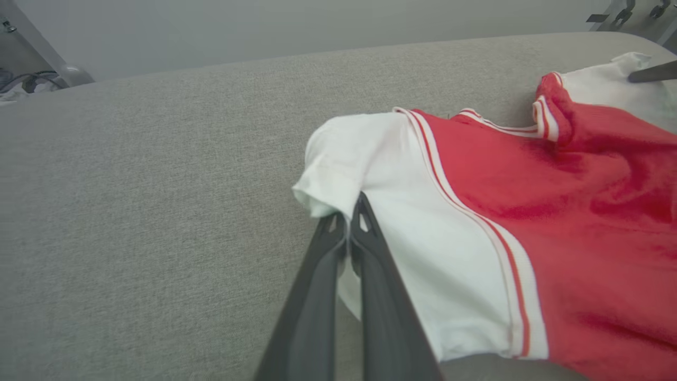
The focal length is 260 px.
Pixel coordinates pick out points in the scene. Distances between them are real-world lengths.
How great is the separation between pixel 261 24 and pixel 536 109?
45.3 centimetres

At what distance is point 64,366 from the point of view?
13.1 centimetres

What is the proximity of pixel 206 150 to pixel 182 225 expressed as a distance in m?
0.066

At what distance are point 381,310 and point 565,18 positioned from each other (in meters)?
0.871

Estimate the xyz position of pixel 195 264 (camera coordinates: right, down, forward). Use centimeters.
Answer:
(-9.1, 5.2, 16.2)

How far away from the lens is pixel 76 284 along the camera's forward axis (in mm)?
153

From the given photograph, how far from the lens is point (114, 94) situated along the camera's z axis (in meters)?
0.253

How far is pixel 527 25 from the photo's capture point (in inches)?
23.08

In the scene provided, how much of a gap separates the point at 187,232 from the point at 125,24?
0.458m

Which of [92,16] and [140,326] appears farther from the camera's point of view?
[92,16]

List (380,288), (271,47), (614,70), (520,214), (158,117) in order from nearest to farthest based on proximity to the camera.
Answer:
(380,288) → (520,214) → (158,117) → (614,70) → (271,47)

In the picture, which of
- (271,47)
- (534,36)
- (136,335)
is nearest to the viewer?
(136,335)

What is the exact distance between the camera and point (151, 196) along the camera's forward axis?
0.607 ft

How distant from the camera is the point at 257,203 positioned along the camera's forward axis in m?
0.186

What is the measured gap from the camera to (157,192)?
18.7 centimetres

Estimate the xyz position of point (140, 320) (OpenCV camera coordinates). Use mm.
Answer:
(-115, 81, 145)

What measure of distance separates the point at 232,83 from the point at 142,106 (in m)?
0.087

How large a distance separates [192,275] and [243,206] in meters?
0.053

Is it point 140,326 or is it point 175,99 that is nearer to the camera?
point 140,326

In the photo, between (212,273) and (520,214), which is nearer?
(212,273)

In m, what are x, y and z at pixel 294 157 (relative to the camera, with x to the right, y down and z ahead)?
(-0.035, -0.019, 0.208)

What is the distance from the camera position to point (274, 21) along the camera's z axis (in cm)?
46.5

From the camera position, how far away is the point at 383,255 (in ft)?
0.244
